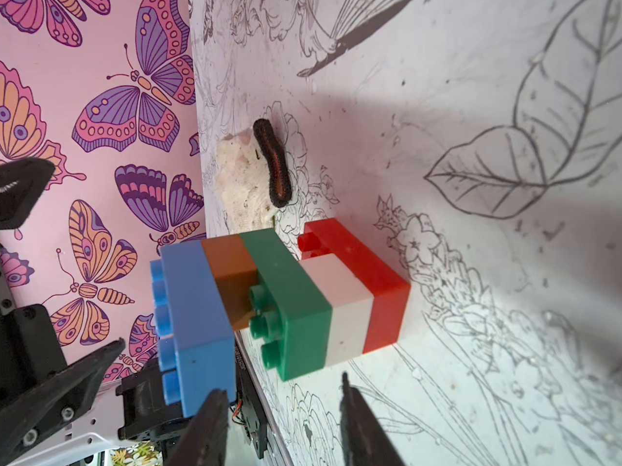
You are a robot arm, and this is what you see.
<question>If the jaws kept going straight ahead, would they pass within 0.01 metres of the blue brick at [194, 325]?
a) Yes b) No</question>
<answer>b) No</answer>
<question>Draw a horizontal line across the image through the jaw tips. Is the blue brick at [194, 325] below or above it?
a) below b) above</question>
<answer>b) above</answer>
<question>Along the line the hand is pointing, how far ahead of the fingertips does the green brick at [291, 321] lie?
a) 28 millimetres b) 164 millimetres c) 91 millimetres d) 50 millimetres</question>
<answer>a) 28 millimetres</answer>
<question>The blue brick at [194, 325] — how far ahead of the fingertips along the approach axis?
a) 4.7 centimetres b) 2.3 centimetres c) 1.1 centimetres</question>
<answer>b) 2.3 centimetres</answer>
